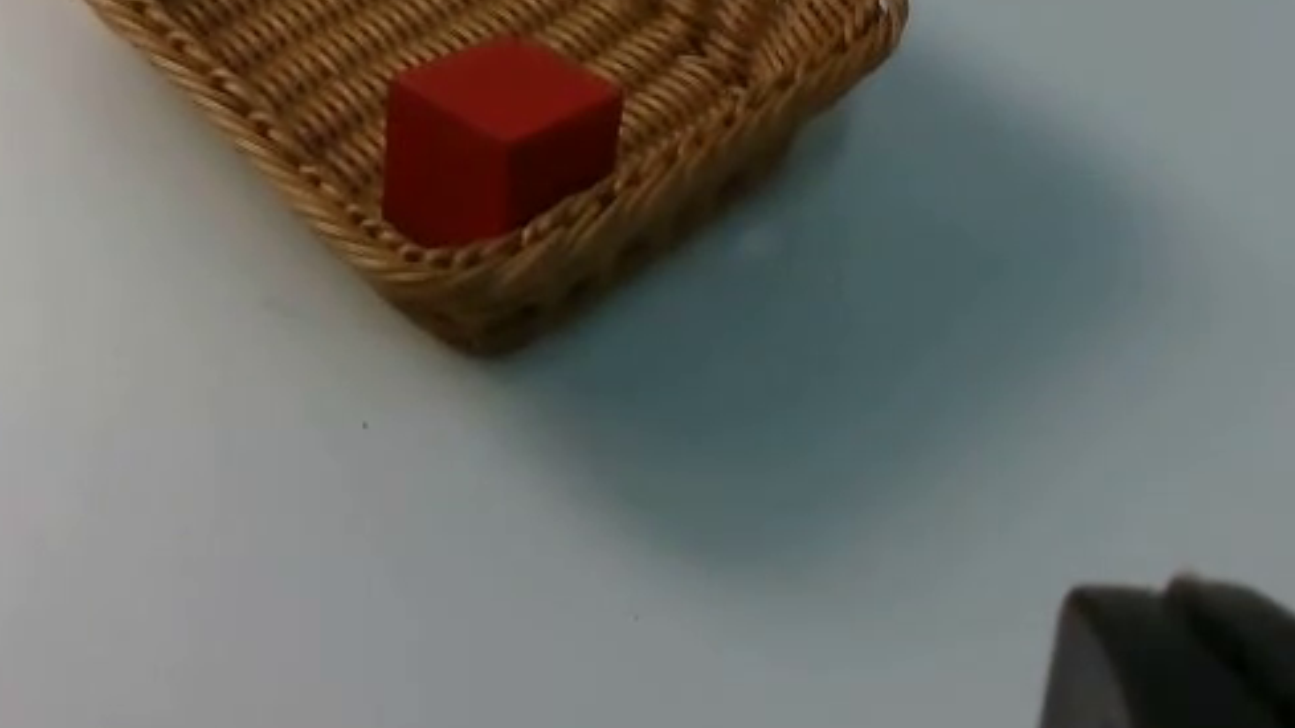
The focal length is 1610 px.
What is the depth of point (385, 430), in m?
0.47
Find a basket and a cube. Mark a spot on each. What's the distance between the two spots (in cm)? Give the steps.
Basket: at (872, 9), depth ~ 48.9 cm
Cube: at (496, 138), depth ~ 43.6 cm
Gap across the image ~ 12.0 cm
Depth gap = 48.9 - 43.6 = 5.3 cm
Straight-line distance = sqrt(gap across the image**2 + depth gap**2) = sqrt(12.0**2 + 5.3**2) = 13.1 cm
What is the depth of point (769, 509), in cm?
44.5
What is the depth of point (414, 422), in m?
0.47
